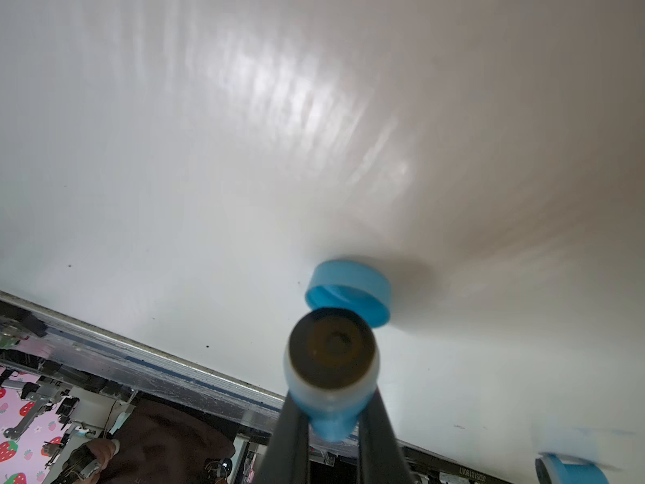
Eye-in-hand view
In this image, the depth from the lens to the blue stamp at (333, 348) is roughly 7cm.
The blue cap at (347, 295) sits 7cm from the camera.
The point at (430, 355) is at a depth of 11cm.
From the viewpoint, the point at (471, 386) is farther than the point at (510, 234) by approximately 7cm.
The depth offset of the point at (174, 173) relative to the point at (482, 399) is -8cm.
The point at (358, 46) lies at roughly 4cm from the camera.
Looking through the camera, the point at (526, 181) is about 5cm away.
